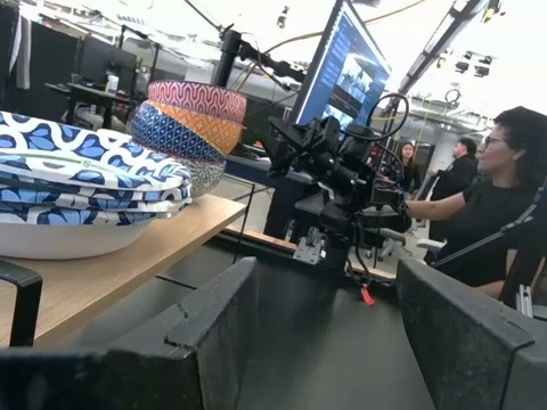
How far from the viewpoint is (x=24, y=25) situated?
3.668 m

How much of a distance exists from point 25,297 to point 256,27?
14.393 feet

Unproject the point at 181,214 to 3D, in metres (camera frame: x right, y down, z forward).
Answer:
(-0.098, 0.011, 0.407)

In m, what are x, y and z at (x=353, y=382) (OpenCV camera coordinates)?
(0.098, 0.215, 0.438)

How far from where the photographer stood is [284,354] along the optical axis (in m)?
0.461

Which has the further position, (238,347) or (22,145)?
(22,145)

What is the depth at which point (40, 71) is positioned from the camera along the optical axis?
371.2cm

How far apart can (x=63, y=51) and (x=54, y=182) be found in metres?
4.231

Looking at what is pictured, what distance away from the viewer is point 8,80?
3748 millimetres

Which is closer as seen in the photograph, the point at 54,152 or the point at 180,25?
the point at 54,152

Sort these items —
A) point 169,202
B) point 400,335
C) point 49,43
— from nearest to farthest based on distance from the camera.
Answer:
point 169,202, point 400,335, point 49,43

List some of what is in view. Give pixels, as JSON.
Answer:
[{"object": "person", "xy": [491, 194]}]

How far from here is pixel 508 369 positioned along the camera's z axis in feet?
0.185

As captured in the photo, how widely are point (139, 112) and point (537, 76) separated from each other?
176.97 inches

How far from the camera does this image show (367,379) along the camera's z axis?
45.0 cm

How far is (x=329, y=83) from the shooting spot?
0.987 metres

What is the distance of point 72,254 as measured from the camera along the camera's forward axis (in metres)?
0.229

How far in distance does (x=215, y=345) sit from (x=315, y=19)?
4.381 m
